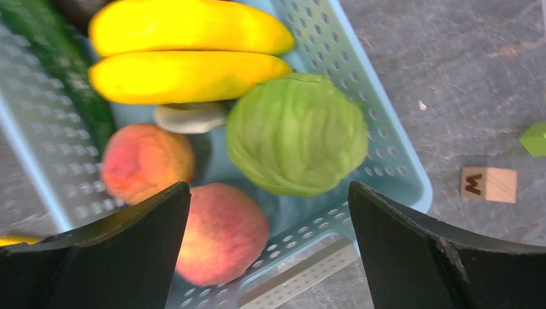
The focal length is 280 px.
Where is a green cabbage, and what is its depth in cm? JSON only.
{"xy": [296, 127], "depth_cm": 16.9}
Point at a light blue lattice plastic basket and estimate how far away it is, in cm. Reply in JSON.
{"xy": [48, 136], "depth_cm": 17.3}
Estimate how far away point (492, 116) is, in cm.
28.2
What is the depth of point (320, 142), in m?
0.173
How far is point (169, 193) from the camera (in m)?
0.122
